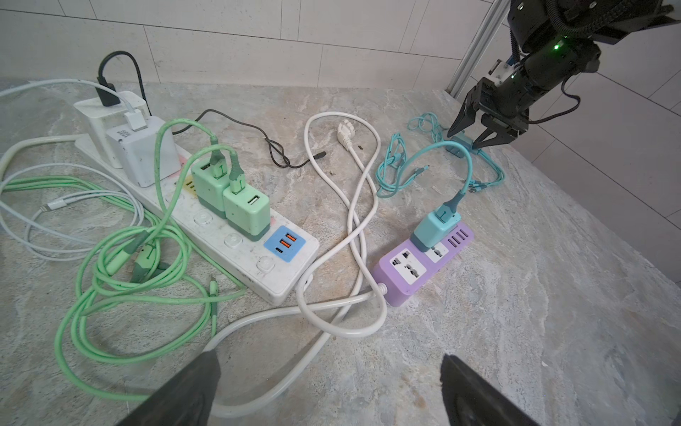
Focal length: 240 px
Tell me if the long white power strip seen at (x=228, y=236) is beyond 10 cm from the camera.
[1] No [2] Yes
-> [2]
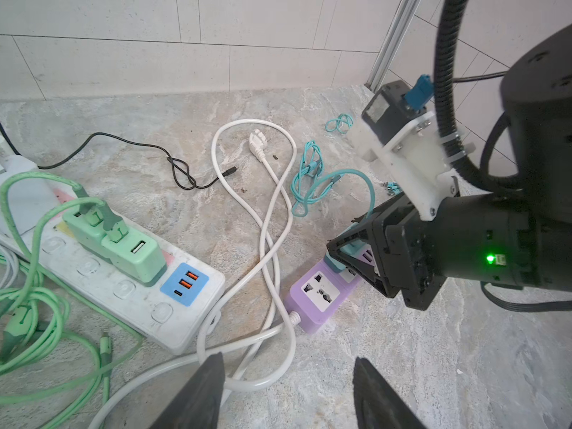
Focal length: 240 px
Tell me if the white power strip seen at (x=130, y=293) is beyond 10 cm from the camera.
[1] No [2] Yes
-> [2]
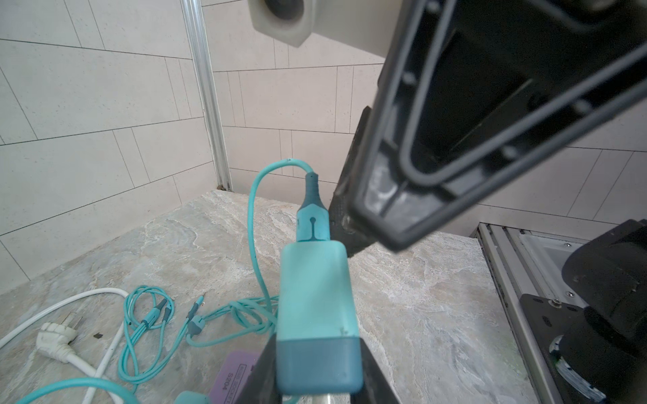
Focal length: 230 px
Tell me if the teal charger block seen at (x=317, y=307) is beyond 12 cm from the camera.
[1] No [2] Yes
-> [1]
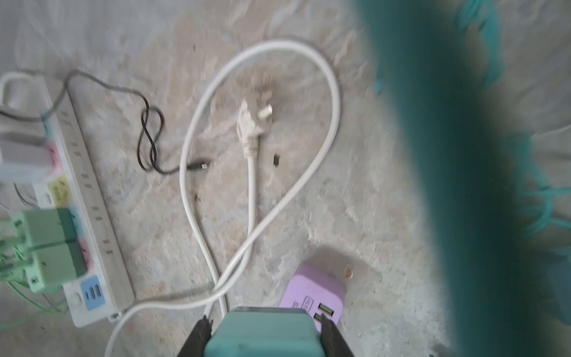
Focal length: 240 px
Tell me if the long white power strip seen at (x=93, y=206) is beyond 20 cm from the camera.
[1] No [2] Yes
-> [2]
